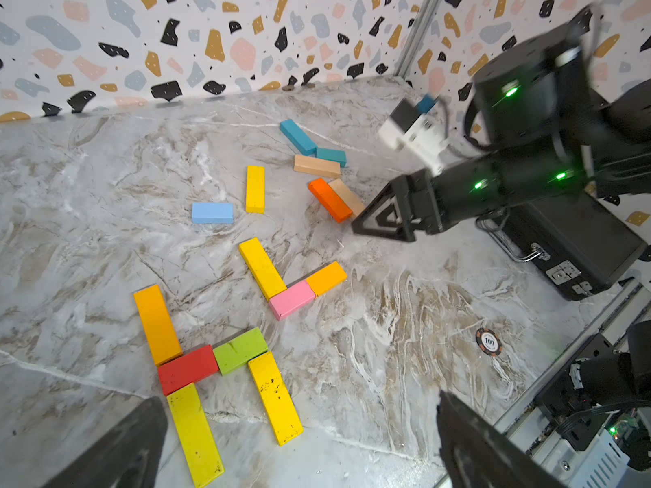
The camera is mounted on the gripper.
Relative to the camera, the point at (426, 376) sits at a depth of 380 millimeters.
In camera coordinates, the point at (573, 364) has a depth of 437 millimeters.
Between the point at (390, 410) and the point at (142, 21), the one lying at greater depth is the point at (142, 21).
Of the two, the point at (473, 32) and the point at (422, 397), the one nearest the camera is the point at (422, 397).
